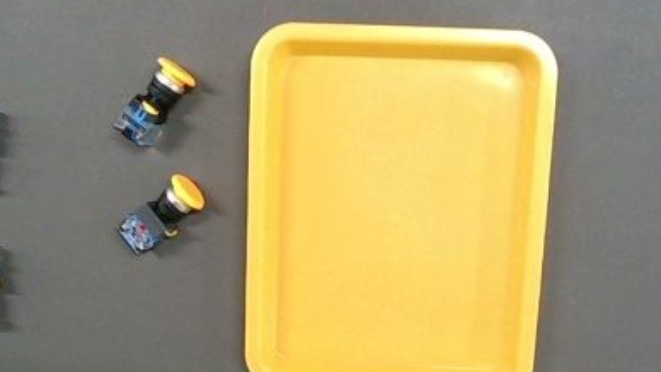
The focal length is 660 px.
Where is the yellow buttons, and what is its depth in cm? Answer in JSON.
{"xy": [155, 104], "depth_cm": 58.8}
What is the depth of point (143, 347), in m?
0.654
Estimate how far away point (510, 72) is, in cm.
58.6
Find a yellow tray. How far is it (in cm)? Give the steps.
Position in the image: (392, 207)
Edge pixels: (248, 204), (545, 221)
Size in pixels = sqrt((545 - 248)**2 + (221 - 204)**2) = 297 px
Actual size ~ 26.6 cm
Depth = focal length * actual size / size in pixels = 660 * 26.6 / 297 = 59.1 cm
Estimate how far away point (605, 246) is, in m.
0.602
